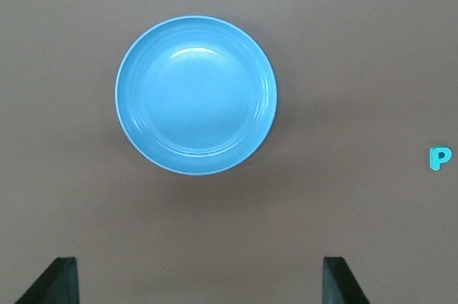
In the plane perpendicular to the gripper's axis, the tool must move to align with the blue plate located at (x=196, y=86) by 2.9 cm to the left and 6.0 cm up.
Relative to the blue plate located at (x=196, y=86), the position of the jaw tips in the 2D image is lower.
